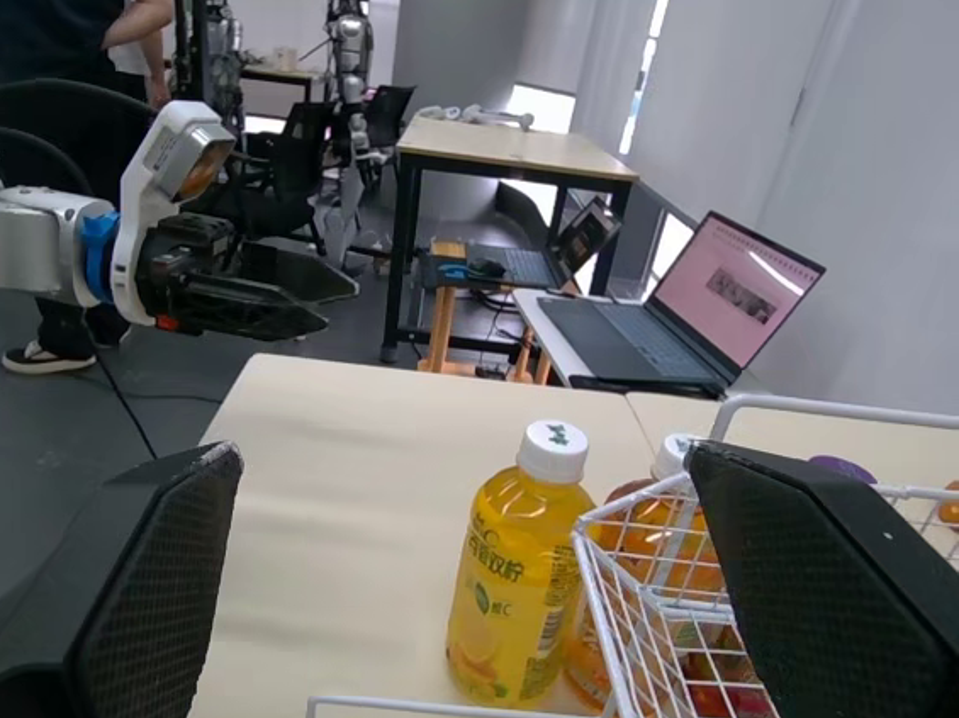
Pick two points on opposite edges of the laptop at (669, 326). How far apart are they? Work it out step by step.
Actual span ≈ 36.2 cm
Edge pixels: (589, 367), (806, 258)
Span in the image = √((806 - 589)² + (367 - 258)²) = 243 px
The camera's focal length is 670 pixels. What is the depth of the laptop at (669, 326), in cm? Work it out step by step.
Distance = focal length · actual span / span in the image = 670 · 36.2 / 243 = 99.8 cm
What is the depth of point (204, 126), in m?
0.322
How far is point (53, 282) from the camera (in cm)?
36.1
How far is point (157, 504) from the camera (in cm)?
7.2
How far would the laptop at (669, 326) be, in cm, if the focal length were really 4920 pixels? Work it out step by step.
Distance = focal length · actual span / span in the image = 4920 · 36.2 / 243 = 732.9 cm
